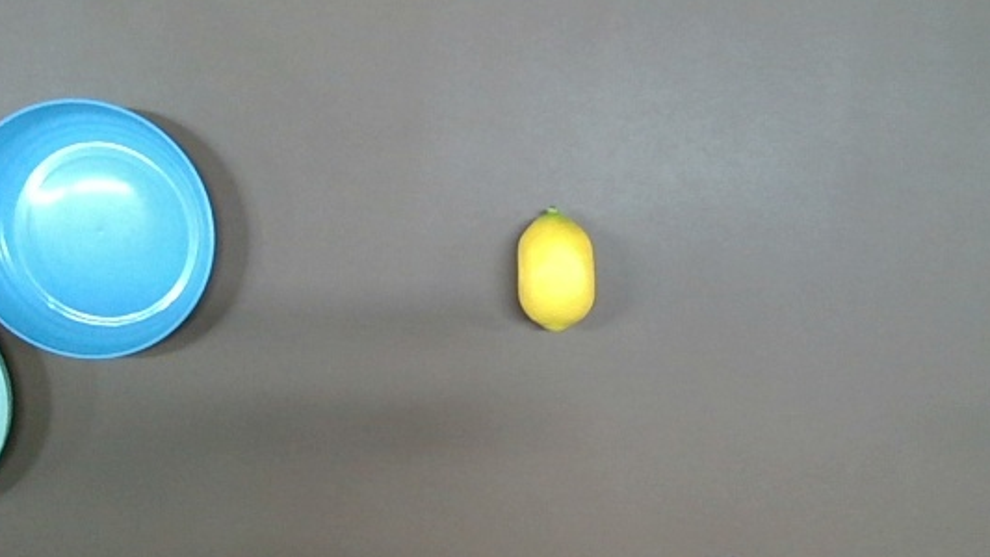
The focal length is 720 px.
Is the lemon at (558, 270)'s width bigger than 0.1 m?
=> No.
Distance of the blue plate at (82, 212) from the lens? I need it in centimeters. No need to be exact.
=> 56 cm.
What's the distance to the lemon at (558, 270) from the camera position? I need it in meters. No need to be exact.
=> 0.52 m.
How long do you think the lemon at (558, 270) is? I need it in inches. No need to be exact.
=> 4 in.
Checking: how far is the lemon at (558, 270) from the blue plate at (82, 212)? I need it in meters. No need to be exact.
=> 0.38 m.
